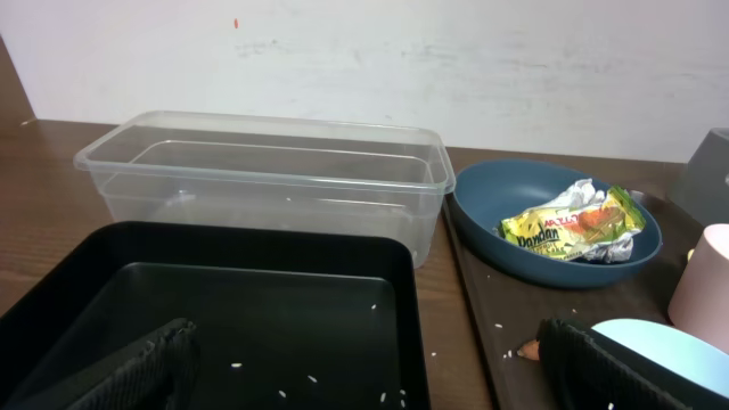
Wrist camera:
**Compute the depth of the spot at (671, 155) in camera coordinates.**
About 61.7 centimetres from the camera.

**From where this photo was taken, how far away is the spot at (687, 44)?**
Roughly 52.8 centimetres.

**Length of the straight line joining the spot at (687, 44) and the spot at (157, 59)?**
My estimate is 77.6 centimetres.

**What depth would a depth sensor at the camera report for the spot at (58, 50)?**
About 54.7 centimetres from the camera.

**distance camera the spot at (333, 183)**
It's 29.3 centimetres away.

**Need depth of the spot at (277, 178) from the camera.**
Roughly 29.2 centimetres.

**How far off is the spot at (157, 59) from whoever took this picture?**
It's 55.1 centimetres away.

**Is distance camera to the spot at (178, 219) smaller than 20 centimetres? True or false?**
false

